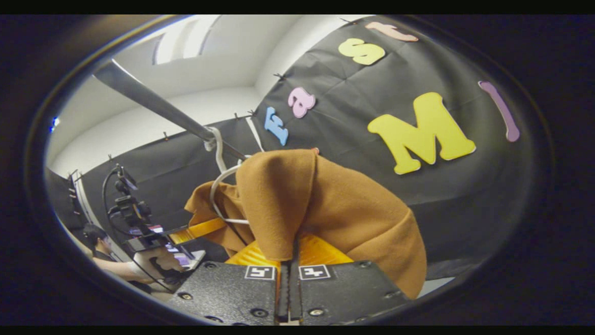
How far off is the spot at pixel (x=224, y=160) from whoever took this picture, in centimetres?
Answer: About 113.2 centimetres
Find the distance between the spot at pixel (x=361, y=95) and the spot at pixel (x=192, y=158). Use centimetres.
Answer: About 135.7 centimetres
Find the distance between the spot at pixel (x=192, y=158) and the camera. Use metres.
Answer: About 1.133 metres
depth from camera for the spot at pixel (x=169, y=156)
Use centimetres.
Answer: About 99.6 centimetres
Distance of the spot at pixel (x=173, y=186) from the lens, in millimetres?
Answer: About 1032 millimetres
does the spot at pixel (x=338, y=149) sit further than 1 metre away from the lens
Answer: No
